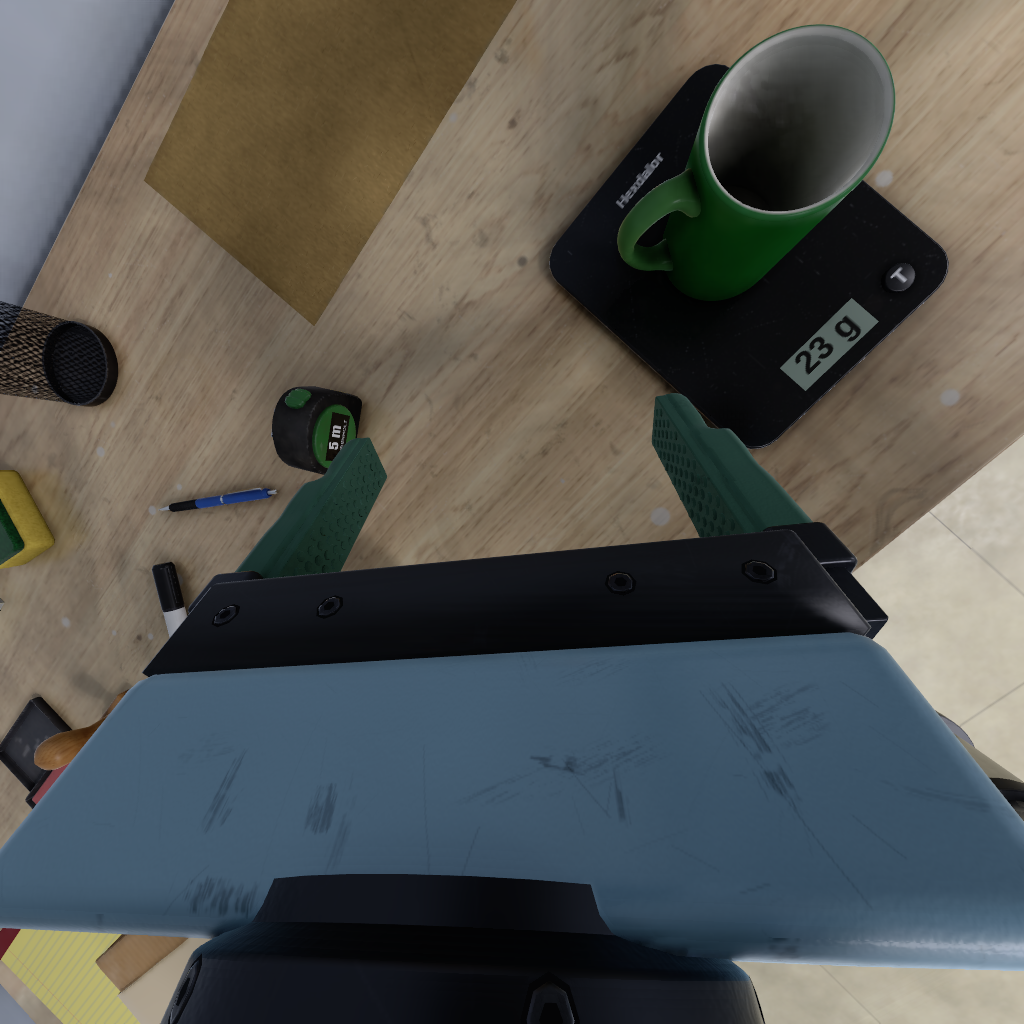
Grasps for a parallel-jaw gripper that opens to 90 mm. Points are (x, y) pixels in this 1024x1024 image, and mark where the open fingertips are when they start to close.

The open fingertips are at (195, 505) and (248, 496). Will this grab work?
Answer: No

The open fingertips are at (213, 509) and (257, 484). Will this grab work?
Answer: No

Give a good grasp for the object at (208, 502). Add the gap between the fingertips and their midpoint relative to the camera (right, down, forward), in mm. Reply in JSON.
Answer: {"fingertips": [[214, 483], [221, 516]], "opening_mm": 34, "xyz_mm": [-294, -12, 374]}

